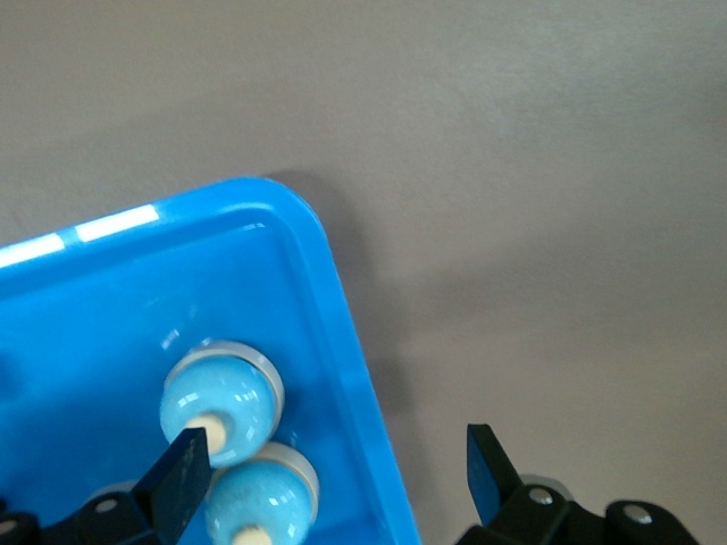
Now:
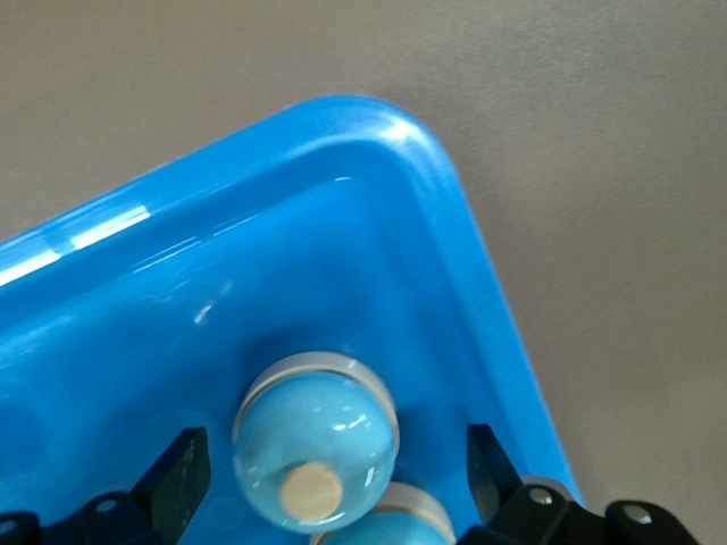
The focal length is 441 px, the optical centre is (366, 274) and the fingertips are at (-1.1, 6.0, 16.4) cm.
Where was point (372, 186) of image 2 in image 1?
[276, 234]
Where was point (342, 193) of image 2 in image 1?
[257, 235]
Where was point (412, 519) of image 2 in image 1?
[282, 468]
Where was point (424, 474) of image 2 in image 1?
[300, 439]
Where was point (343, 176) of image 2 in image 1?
[257, 224]
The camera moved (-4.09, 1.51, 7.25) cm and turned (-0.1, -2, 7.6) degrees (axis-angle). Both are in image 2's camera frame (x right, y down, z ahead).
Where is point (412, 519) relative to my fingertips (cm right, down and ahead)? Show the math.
Same point in image 1: (282, 468)
Lens distortion: small
With the camera's turn undone = (282, 468) rotated by (0.1, 2, -7.6) degrees = (324, 474)
Parallax in x = 324 − 412 = -88 px
Pixels from centre = 324 − 366 = -42 px
Depth = (focal length × move right − pixels from centre × move ahead) / parallax = (441 × (-4.09) − (-42) × 7.25) / (-88) = (-1803.69 − (-304.5)) / (-88) = -1499.19 / (-88) = 17.0 cm
Right of the camera ≈ 1.8 cm
Down from the camera ≈ 9.6 cm
From the fingertips = (right, down, depth) − fingertips = (1.8, 9.6, 17.0) − (-1.1, 6.0, 16.4) = (2.9, 3.6, 0.6) cm
Would closing now pinch that exact spot? no
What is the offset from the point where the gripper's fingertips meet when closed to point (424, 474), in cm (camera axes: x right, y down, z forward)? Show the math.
Same point in image 1: (300, 439)
Lens distortion: small
With the camera's turn undone = (300, 439) rotated by (0.1, 2, -7.6) degrees = (338, 444)
Parallax in x = 338 − 424 = -86 px
Pixels from centre = 338 − 366 = -28 px
Depth = (focal length × move right − pixels from centre × move ahead) / parallax = (441 × (-4.09) − (-28) × 7.25) / (-86) = (-1803.69 − (-203)) / (-86) = -1600.69 / (-86) = 18.6 cm
Right of the camera = (x − centre x) × depth / focal length = (424 − 366) × 18.6 / 441 = 2.4 cm
Down from the camera = (y − centre y) × depth / focal length = (474 − 274) × 18.6 / 441 = 8.4 cm
From the fingertips = (right, down, depth) − fingertips = (2.4, 8.4, 18.6) − (-1.1, 6.0, 16.4) = (3.5, 2.4, 2.2) cm
Would closing now pinch that exact spot? no
